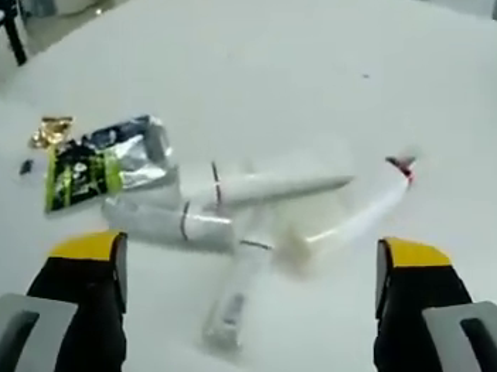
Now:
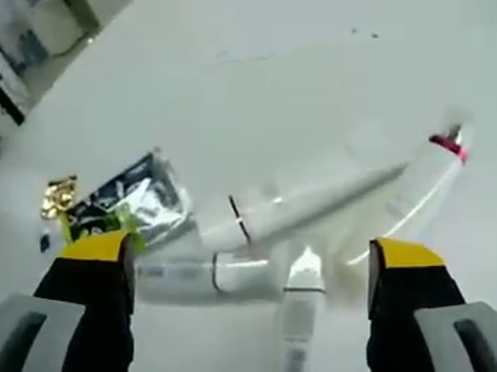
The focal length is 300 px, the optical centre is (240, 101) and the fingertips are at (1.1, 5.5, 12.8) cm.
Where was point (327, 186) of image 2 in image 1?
[292, 176]
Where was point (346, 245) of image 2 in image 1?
[297, 225]
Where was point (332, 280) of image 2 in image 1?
[278, 251]
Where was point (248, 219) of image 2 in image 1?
[223, 185]
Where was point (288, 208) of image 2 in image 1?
[258, 185]
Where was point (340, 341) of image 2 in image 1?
[278, 304]
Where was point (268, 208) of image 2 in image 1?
[242, 180]
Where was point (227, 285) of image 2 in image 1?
[192, 232]
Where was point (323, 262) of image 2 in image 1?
[274, 234]
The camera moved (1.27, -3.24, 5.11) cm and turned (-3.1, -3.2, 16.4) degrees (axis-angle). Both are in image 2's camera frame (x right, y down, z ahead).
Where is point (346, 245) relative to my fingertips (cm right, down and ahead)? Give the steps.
In image 1: (297, 225)
Lens distortion: too large to triangulate
Depth by eye ~ 17.2 cm
Right of the camera ~ 6.9 cm
Down from the camera ~ 9.5 cm
Offset = (right, down, depth) - fingertips = (6.9, 9.5, 17.2) - (1.1, 5.5, 12.8) = (5.8, 4.0, 4.4) cm
Between the fingers? no
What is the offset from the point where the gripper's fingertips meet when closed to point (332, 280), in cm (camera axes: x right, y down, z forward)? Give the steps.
In image 1: (278, 251)
Lens distortion: too large to triangulate
Depth by eye ~ 16.4 cm
Right of the camera ~ 6.0 cm
Down from the camera ~ 11.7 cm
Offset = (right, down, depth) - fingertips = (6.0, 11.7, 16.4) - (1.1, 5.5, 12.8) = (4.9, 6.2, 3.6) cm
Between the fingers? no
